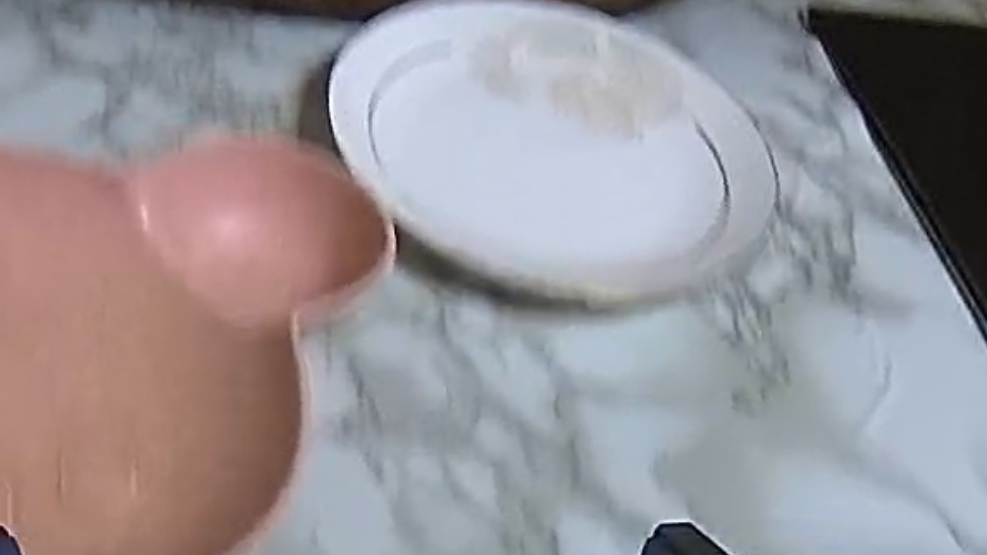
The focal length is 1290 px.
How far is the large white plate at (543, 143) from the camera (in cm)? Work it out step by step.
Actual size ≈ 15.5 cm
Edge pixels: (330, 104), (776, 194)
Size in the image = √((776 − 330)² + (194 − 104)²) = 455 px
Distance = focal length × actual size ÷ size in the image = 1290 × 15.5 ÷ 455 = 43.9 cm
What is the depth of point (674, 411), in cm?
36.3
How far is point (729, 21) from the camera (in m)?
0.53
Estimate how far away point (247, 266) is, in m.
0.36
